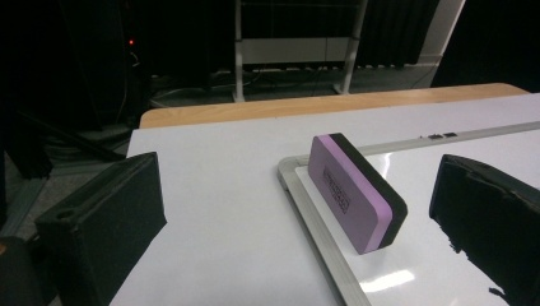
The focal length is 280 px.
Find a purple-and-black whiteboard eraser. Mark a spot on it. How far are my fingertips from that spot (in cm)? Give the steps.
Where the fingertips would meet: pixel (293, 171), depth ≈ 11.4 cm
Purple-and-black whiteboard eraser: pixel (355, 191), depth ≈ 21.6 cm
Ahead = object depth − fingertip depth = 21.6 − 11.4 = 10.2 cm
Right of the fingertips ≈ 5.7 cm
Down from the fingertips ≈ 2.3 cm
Straight-line distance = √(ahead² + right² + down²) = √(10.2² + 5.7² + 2.3²) = 11.9 cm
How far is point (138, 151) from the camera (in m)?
0.333
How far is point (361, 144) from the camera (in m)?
0.362
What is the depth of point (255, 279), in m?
0.211
